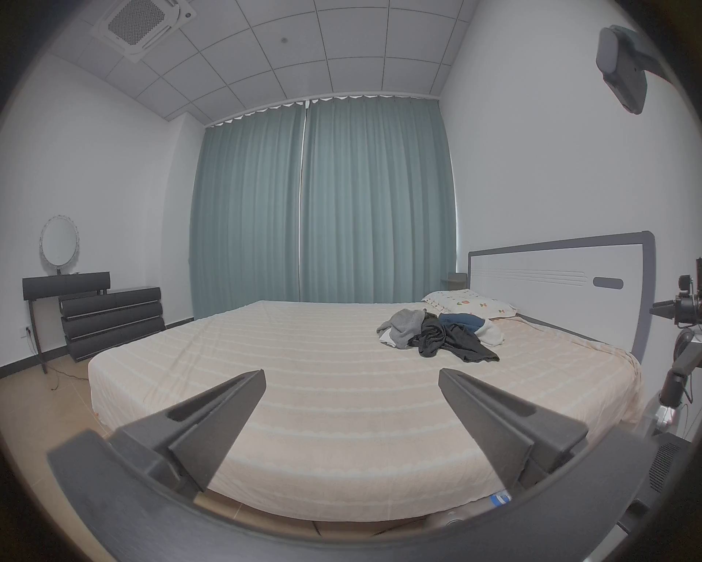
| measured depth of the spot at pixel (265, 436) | 278 millimeters |
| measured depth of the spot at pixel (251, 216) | 1982 millimeters |
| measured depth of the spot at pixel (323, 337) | 826 millimeters |
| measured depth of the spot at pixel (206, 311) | 2125 millimeters |
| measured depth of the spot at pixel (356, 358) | 625 millimeters |
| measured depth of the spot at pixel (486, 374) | 452 millimeters |
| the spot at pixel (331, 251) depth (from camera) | 1955 millimeters |
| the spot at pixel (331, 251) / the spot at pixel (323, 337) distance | 1259 millimeters |
